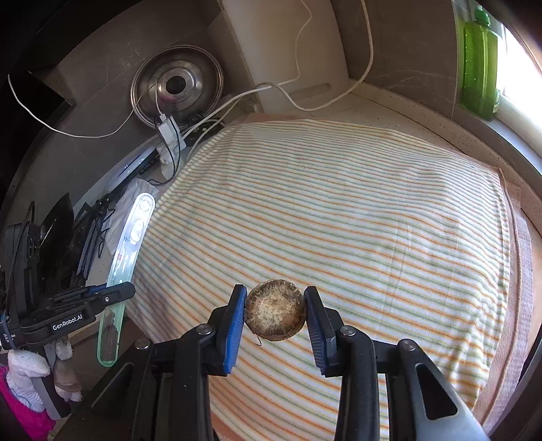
As for pixel (x=163, y=193) and pixel (x=408, y=318), the farther away is pixel (x=163, y=193).
As for pixel (x=269, y=394) and pixel (x=229, y=325), the farther away is pixel (x=269, y=394).
As for pixel (x=392, y=335) and pixel (x=301, y=86), the farther away is pixel (x=301, y=86).
The range from the camera to pixel (x=421, y=216) is 19.6 centimetres.
Measured point to point, pixel (x=269, y=394) and pixel (x=392, y=335) are 11.7 centimetres apart.
As the crow flies, pixel (x=408, y=318) to pixel (x=229, y=325) is 15.7 centimetres.
